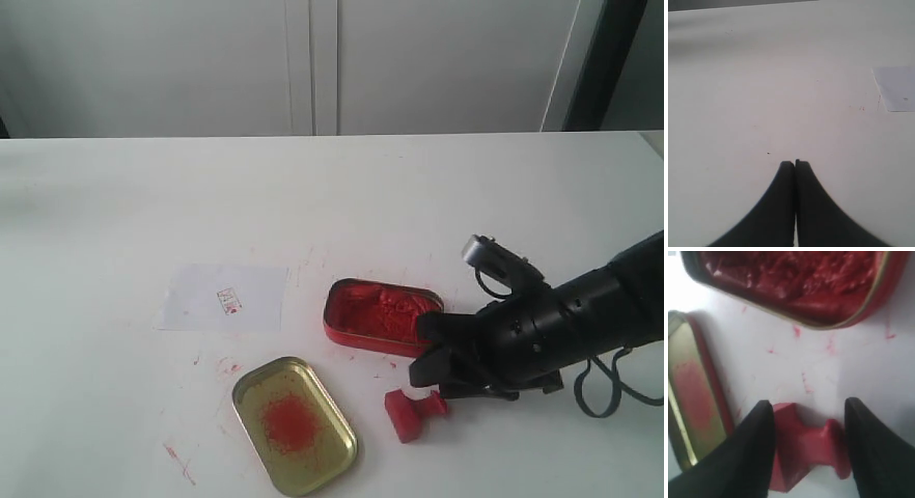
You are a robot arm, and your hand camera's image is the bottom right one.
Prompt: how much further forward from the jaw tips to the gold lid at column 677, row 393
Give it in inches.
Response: 4 inches

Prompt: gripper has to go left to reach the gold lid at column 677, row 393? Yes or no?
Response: yes

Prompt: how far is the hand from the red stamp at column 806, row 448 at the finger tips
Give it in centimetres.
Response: 1 centimetre

